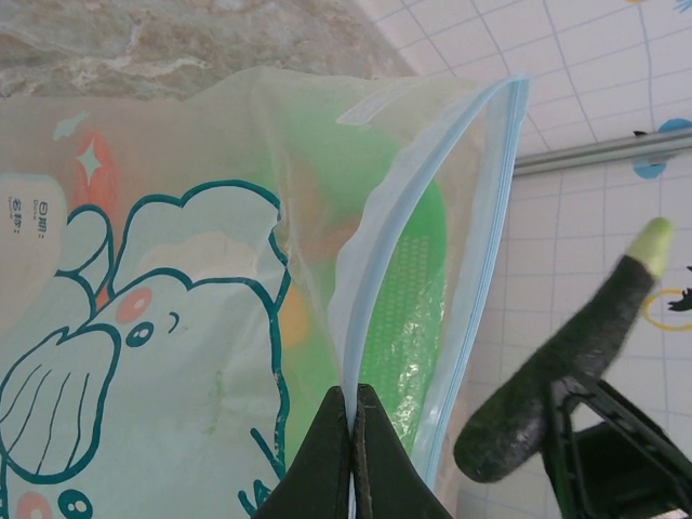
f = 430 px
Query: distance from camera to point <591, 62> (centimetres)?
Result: 61 cm
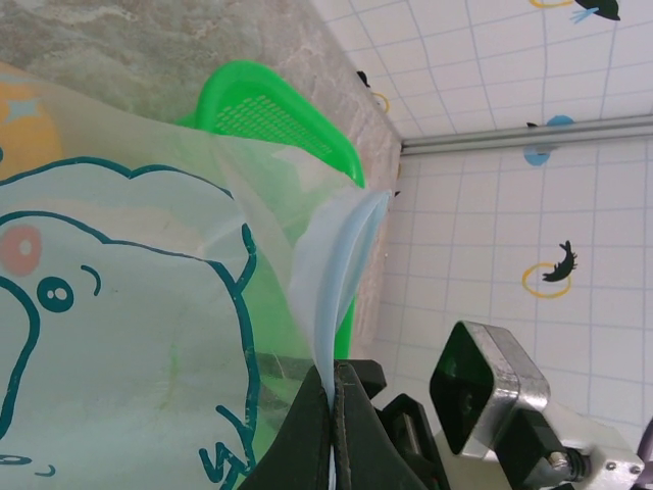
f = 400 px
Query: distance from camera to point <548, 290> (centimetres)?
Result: 74 cm
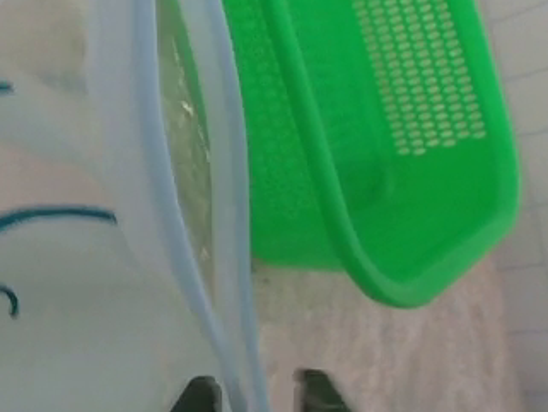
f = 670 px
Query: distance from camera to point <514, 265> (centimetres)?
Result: 76 cm
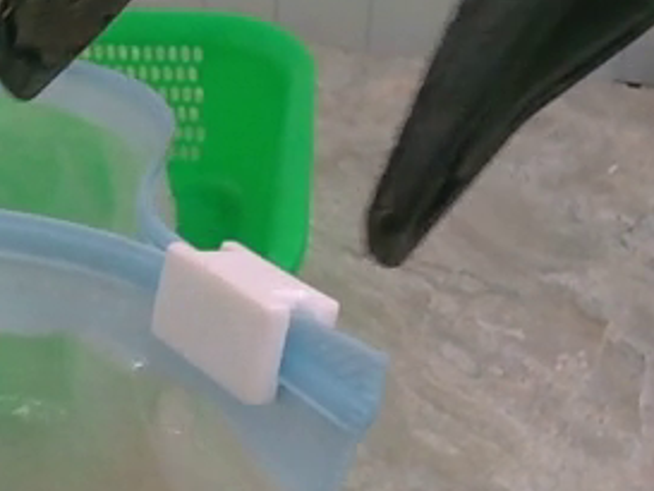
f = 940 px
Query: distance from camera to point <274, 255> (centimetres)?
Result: 38 cm
